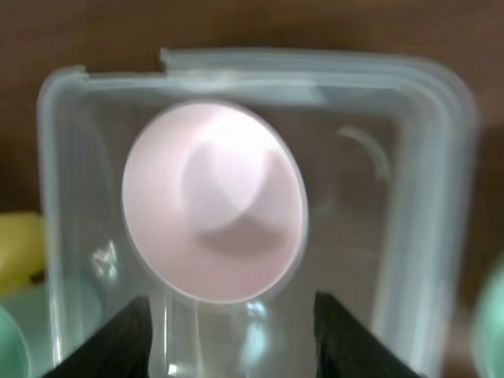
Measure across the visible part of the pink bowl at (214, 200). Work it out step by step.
Actual span ≈ 13.2 cm
Edge pixels: (215, 103), (215, 302)
Span in the image = 302 - 103 = 199 px
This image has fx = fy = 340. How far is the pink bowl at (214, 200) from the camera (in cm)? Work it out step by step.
Distance = focal length * actual span / span in the image = 340 * 13.2 / 199 = 22.6 cm
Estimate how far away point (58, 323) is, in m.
0.281
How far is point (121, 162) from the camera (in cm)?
28.9
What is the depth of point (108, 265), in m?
0.313
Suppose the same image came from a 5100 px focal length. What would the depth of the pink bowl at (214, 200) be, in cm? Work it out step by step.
Distance = focal length * actual span / span in the image = 5100 * 13.2 / 199 = 338.3 cm
